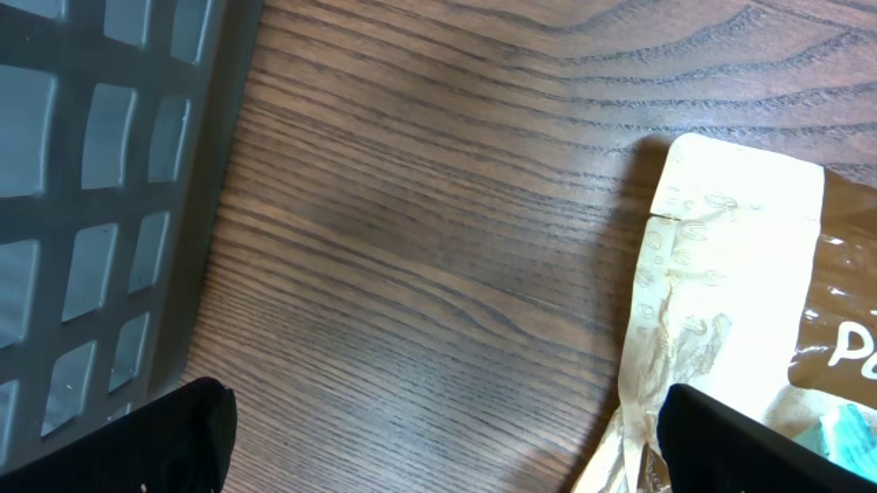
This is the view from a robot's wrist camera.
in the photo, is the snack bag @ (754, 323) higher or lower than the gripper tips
higher
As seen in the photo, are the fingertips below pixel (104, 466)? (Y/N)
N
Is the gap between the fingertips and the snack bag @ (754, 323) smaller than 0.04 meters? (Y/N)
N
